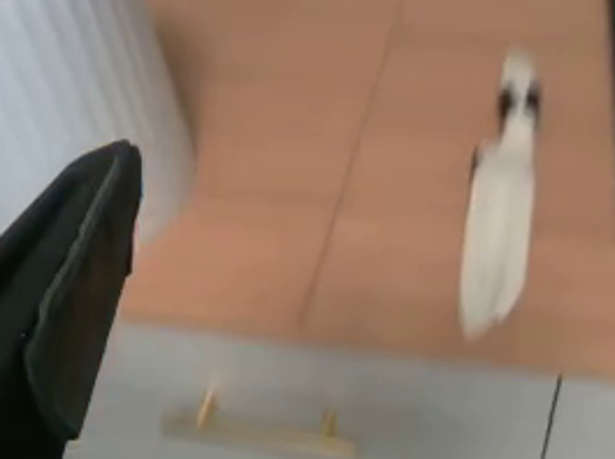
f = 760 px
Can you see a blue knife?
No
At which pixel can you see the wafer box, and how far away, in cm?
I can't tell, because I don't see any wafer box.
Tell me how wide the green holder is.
The camera can't see the green holder from here.
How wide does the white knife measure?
The white knife: about 4.2 centimeters.
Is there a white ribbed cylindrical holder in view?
Yes
